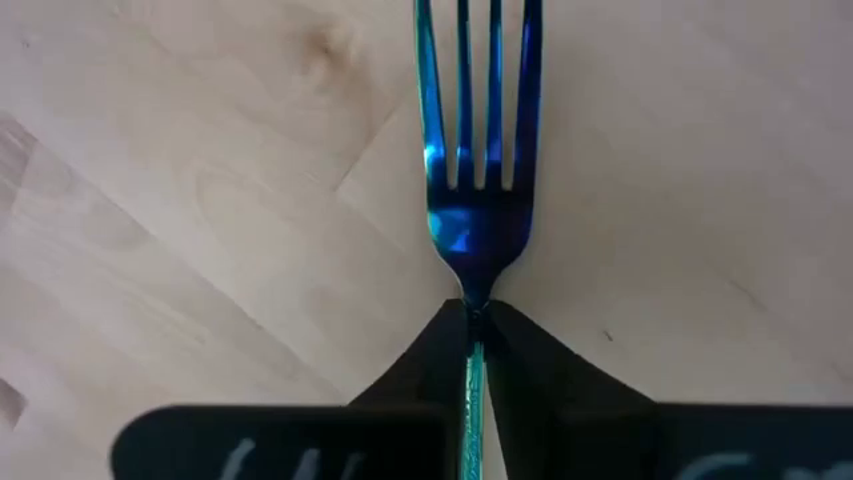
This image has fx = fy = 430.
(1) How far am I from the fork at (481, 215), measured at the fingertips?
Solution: about 30 millimetres
